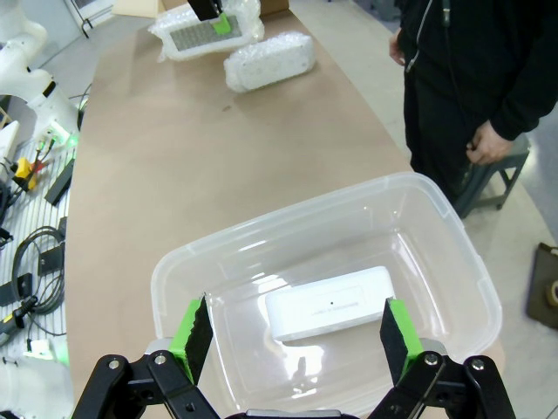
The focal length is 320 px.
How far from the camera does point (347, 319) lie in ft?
0.977

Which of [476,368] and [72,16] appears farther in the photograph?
[72,16]

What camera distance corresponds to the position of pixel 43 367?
1.474ft

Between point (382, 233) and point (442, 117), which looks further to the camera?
point (442, 117)

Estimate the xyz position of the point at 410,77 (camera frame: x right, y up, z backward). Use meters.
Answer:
(0.311, 0.334, -0.658)

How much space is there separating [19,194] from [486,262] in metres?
1.848

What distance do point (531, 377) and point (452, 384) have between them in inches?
59.80

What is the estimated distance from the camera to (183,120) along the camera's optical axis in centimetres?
57.4

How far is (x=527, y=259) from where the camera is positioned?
118.9 cm

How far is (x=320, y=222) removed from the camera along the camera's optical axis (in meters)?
0.353

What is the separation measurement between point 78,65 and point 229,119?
3.355m

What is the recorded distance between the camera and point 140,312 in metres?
0.405

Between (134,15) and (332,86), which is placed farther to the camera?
(134,15)

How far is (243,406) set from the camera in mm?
330

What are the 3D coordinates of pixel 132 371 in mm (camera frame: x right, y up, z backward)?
(-48, -51, -89)

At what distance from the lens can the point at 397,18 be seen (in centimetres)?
216.3

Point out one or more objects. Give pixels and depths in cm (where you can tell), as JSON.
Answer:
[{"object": "clear plastic bin", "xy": [453, 261]}, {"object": "unwrapped clock", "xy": [331, 314], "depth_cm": 30.1}]

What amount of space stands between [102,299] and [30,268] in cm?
44.7
